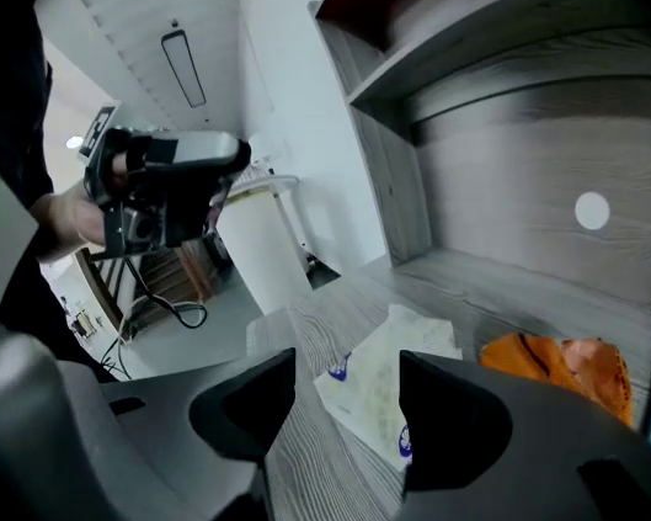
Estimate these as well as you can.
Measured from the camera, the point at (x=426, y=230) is 38 centimeters away.
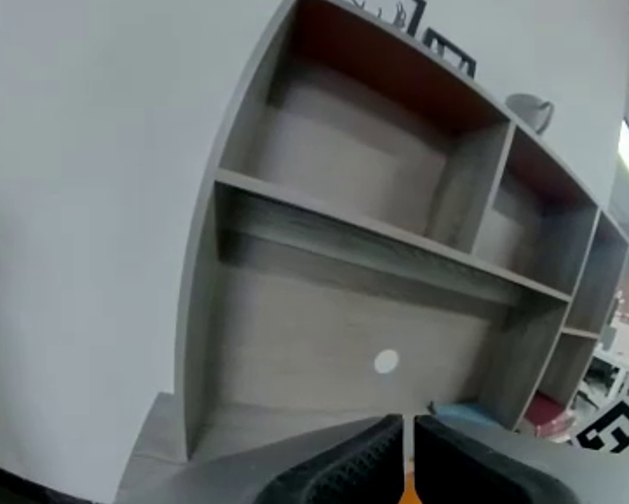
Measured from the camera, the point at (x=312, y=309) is 42 centimeters away.
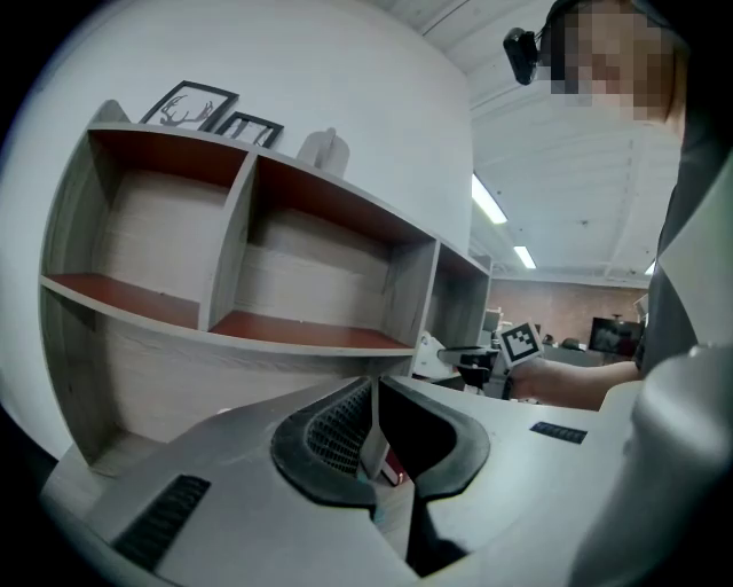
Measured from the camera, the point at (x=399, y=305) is 35 centimeters away.
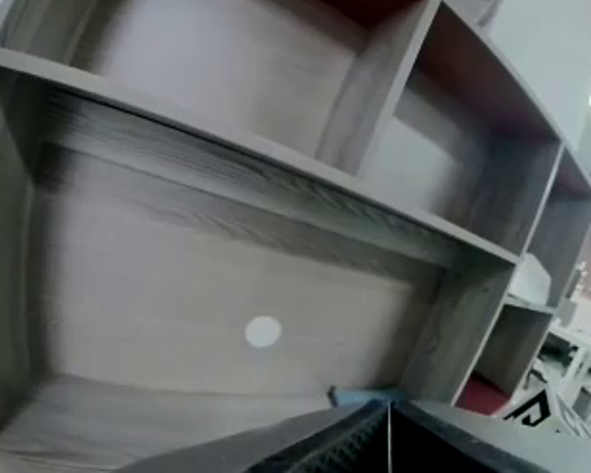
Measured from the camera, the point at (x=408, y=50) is 23 centimeters away.
